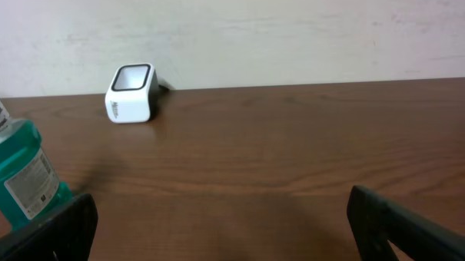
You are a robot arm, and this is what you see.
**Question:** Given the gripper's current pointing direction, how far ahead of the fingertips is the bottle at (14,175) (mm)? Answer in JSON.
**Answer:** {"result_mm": 126}

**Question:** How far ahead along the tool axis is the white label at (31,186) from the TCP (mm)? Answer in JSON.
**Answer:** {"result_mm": 135}

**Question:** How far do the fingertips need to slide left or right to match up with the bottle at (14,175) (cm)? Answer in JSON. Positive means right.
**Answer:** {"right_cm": -19.9}

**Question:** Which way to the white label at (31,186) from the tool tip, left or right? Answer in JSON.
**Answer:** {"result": "left"}

